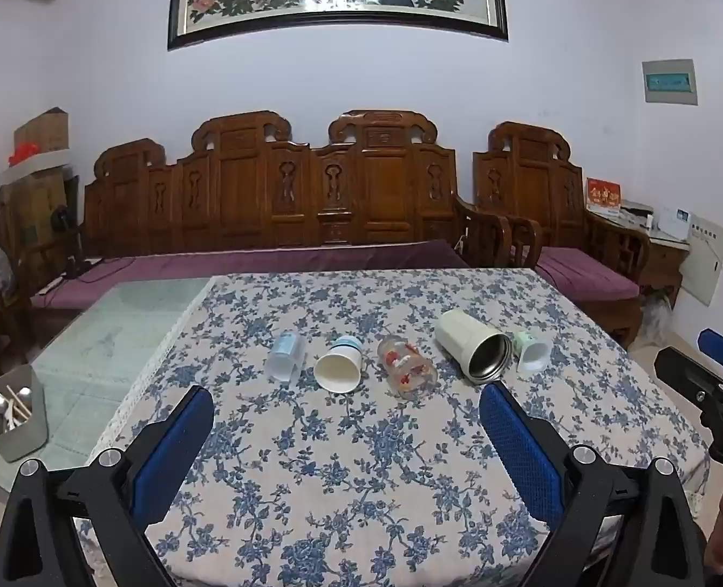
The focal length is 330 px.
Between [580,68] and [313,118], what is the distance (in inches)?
64.59

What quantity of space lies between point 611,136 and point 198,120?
240.6cm

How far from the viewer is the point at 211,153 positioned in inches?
56.94

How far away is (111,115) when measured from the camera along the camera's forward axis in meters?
1.318

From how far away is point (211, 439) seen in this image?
1.303ft

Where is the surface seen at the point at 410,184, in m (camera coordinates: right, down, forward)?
(0.238, -0.527, 1.530)

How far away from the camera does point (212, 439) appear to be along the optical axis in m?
0.397

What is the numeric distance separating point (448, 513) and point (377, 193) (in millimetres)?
1426

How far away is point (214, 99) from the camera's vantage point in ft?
4.503

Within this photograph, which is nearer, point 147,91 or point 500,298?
point 500,298

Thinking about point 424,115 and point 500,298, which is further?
point 424,115

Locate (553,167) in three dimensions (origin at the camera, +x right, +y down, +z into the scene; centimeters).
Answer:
(106.7, -69.1, 151.3)

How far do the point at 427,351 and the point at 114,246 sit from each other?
1.832m

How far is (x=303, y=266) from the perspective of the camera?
1.320 meters

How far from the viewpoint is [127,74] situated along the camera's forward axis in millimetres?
1230

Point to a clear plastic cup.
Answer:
(285,356)

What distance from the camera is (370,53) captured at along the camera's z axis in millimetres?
1332

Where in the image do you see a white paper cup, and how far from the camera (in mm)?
(339, 370), 490 mm

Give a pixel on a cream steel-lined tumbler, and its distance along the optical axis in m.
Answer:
[473,347], 0.484 m

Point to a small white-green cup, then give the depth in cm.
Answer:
(531,351), 52.8 cm

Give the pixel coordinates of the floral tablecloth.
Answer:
(348, 465)

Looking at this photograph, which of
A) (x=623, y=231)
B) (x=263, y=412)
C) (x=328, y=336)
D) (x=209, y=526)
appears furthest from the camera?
(x=623, y=231)

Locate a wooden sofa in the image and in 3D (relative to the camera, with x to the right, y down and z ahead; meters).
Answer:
(294, 196), at (-0.319, -0.465, 1.519)
